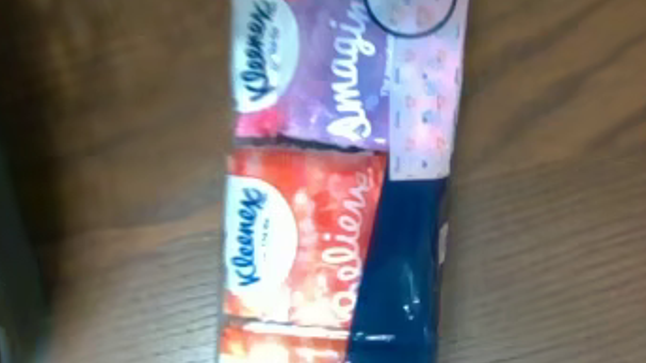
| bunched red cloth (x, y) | not in the image |
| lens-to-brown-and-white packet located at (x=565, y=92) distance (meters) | brown-and-white packet not found |
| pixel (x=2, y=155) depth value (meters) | 0.252 |
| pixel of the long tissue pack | (x=341, y=117) |
